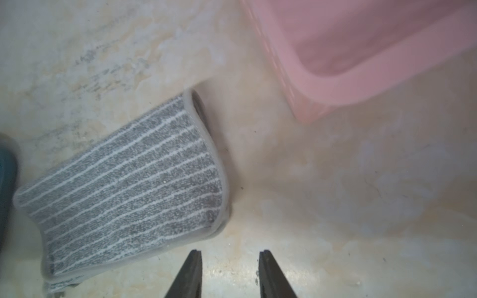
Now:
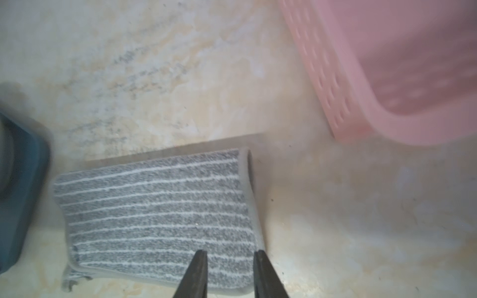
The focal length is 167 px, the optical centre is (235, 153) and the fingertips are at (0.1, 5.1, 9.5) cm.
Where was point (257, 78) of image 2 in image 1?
[219, 66]
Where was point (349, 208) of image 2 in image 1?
[315, 188]
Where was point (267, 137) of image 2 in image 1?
[232, 124]
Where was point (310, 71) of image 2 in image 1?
[266, 52]
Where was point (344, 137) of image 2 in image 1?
[303, 115]
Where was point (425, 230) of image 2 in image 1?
[387, 201]
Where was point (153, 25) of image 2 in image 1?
[112, 21]
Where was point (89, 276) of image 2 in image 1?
[73, 283]
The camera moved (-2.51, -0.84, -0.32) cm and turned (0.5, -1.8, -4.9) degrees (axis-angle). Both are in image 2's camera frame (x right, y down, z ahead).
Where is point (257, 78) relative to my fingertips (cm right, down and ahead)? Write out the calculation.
Same point in image 1: (219, 66)
Lens distortion: small
Corrected for the turn = (219, 66) rotated by (-0.5, 1.8, 4.9) degrees = (232, 67)
Parallax in x = 232 - 257 = -25 px
Pixels from centre = 232 - 235 = -3 px
Depth = (focal length × move right - pixels from centre × move ahead) / parallax = (167 × (-2.51) - (-3) × (-0.32)) / (-25) = (-419.17 - 0.96) / (-25) = -420.13 / (-25) = 16.8 cm
Right of the camera ≈ 2.2 cm
Down from the camera ≈ -7.0 cm
Offset = (right, down, depth) - fingertips = (2.2, -7.0, 16.8) - (0.1, 5.1, 9.5) = (2.1, -12.1, 7.3) cm
Is that point where the fingertips would close? no
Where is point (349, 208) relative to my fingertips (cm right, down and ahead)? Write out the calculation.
Same point in image 1: (315, 188)
Lens distortion: small
Corrected for the turn = (315, 188) rotated by (-0.5, 1.8, 4.9) degrees = (318, 197)
Parallax in x = 318 - 349 = -31 px
Pixels from centre = 318 - 235 = 83 px
Depth = (focal length × move right - pixels from centre × move ahead) / parallax = (167 × (-2.51) - 83 × (-0.32)) / (-31) = (-419.17 - (-26.56)) / (-31) = -392.61 / (-31) = 12.7 cm
Right of the camera ≈ 8.7 cm
Down from the camera ≈ 3.9 cm
Offset = (right, down, depth) - fingertips = (8.7, 3.9, 12.7) - (0.1, 5.1, 9.5) = (8.6, -1.2, 3.2) cm
Is that point where the fingertips would close? no
